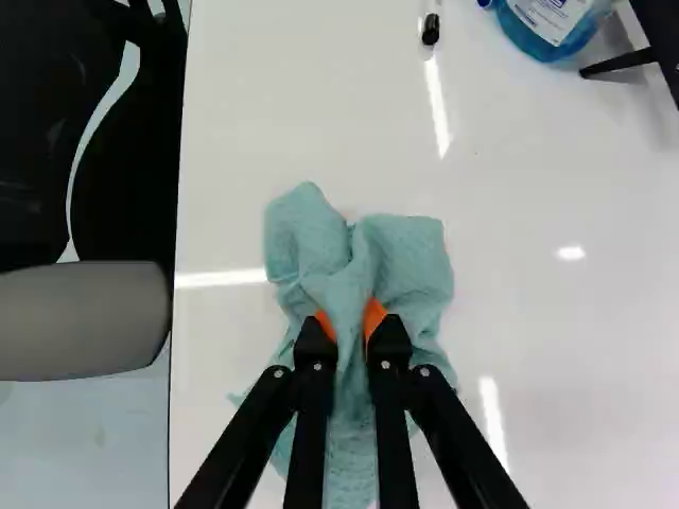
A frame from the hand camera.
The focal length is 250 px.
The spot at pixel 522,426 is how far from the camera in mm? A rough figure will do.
195

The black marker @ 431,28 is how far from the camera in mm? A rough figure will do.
258

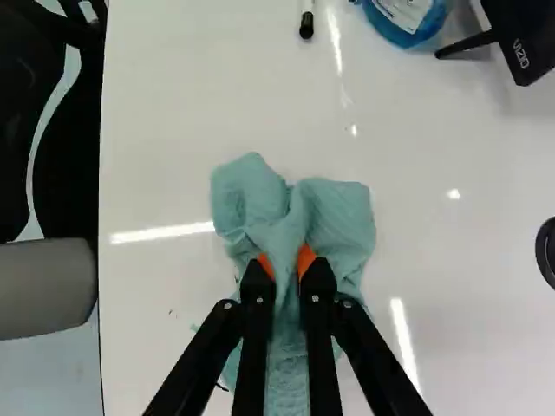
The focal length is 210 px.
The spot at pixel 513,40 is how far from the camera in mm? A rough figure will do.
198

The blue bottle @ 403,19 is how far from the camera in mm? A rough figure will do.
230

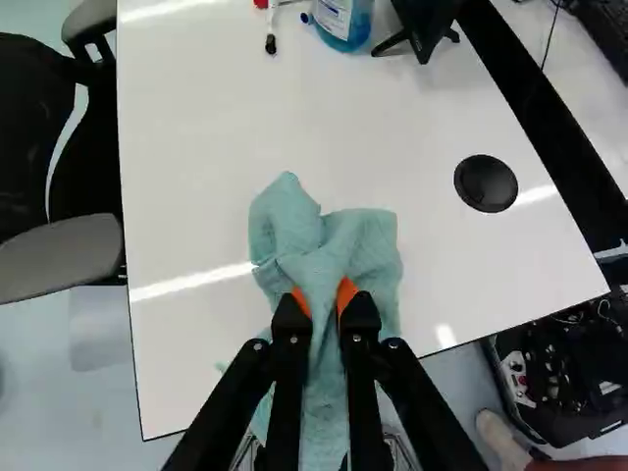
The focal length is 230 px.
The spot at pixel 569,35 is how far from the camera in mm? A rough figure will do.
393

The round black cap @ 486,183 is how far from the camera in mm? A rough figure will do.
327

